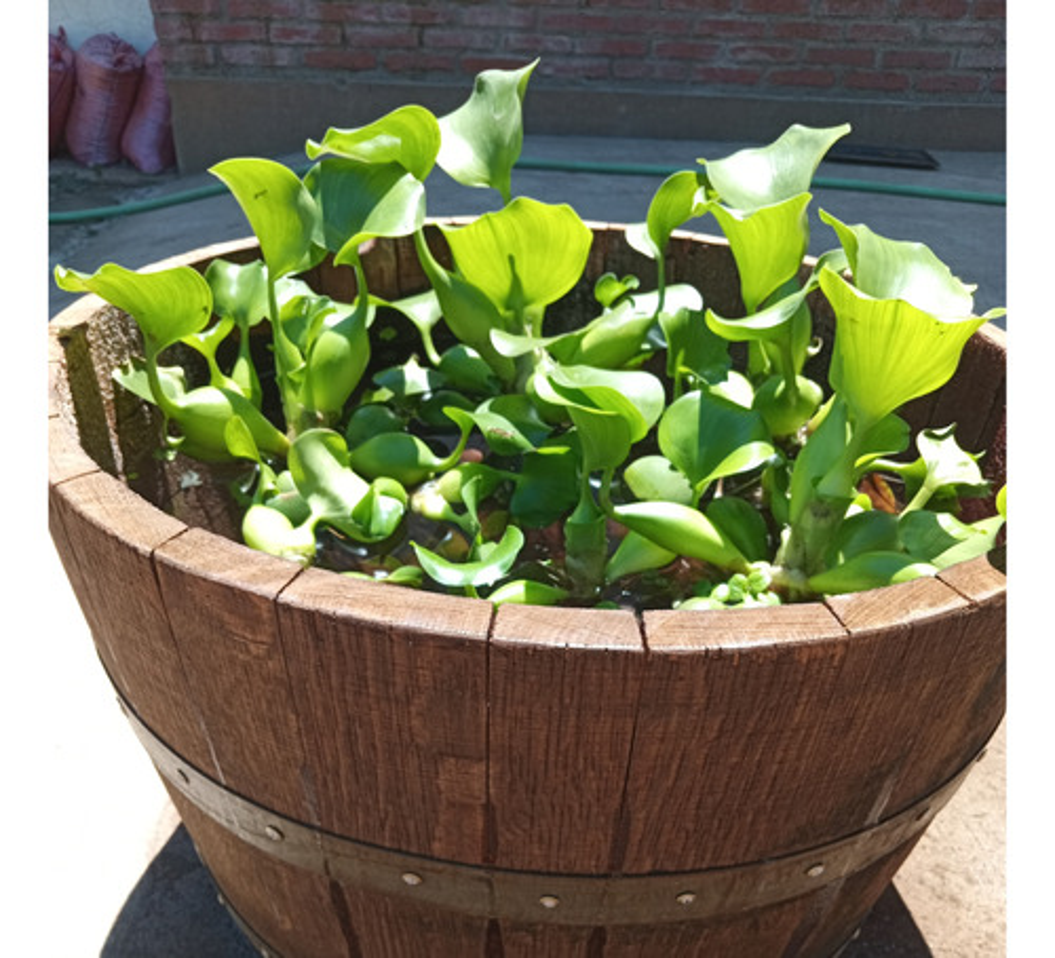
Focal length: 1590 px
### Could you tell me how far apart the pink plastic bag at (102, 98) and the red brick at (258, 55) really are, in meters? Just the number.
0.75

